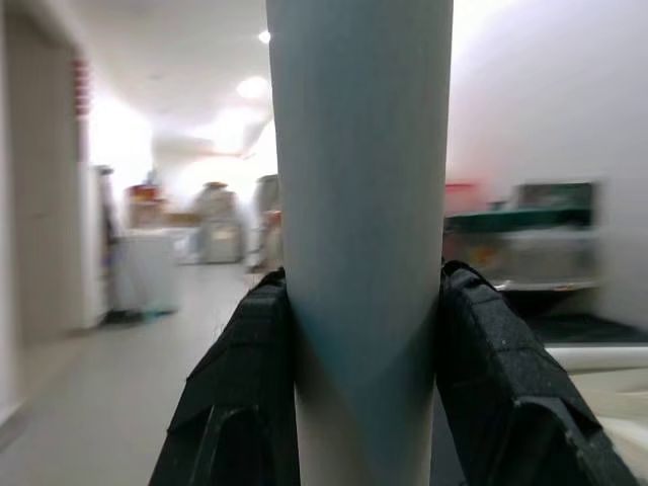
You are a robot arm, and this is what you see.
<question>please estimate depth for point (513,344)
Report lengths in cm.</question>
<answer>Approx. 6.5 centimetres</answer>
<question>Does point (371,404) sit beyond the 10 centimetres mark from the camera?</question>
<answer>No</answer>
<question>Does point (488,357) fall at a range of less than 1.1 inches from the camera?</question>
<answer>No</answer>
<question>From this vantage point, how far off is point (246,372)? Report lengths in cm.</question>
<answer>Approx. 6.3 centimetres</answer>
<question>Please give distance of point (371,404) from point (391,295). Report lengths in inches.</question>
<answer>Approx. 0.9 inches</answer>
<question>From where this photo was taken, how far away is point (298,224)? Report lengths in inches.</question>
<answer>Approx. 3.1 inches</answer>
